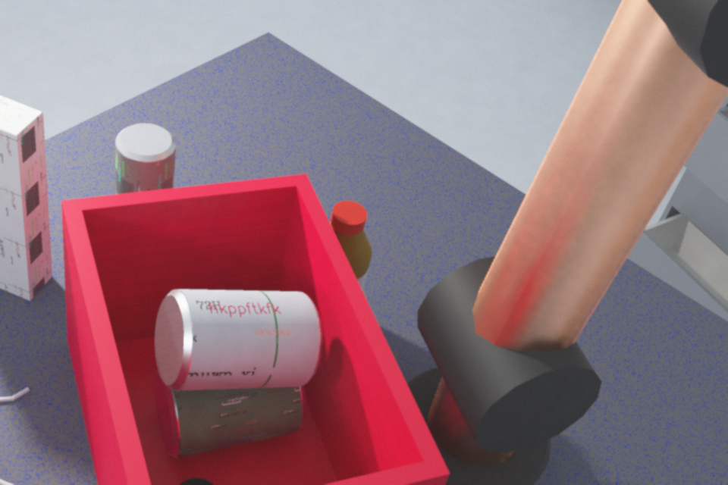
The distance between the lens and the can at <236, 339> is 28.1 inches.
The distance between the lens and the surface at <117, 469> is 25.4 inches.
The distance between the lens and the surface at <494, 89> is 112.2 inches.
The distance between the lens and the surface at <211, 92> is 46.1 inches.
